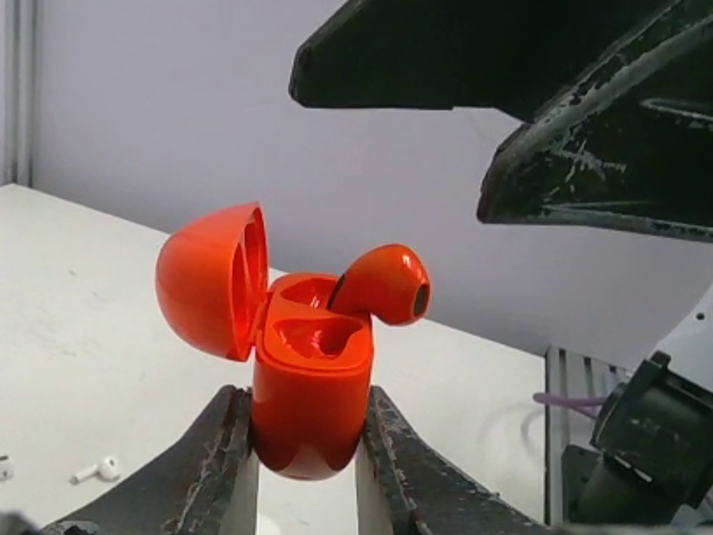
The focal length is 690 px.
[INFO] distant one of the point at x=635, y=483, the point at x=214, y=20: point at x=214, y=20
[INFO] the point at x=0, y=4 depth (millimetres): 800
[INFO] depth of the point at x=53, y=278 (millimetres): 677
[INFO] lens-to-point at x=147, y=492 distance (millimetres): 84
